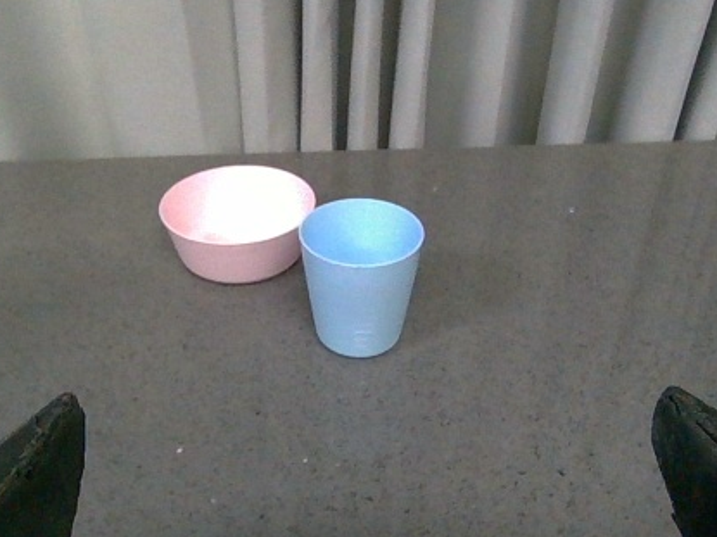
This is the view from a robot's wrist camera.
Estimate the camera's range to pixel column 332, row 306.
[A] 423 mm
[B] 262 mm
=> A
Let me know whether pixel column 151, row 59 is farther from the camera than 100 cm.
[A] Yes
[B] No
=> B
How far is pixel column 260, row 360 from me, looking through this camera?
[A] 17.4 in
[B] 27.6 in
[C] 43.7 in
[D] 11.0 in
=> A
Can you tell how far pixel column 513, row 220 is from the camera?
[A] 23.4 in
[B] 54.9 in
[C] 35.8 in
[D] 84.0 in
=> A
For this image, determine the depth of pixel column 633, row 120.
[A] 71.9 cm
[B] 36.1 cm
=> A
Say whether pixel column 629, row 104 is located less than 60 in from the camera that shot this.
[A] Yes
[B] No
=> A
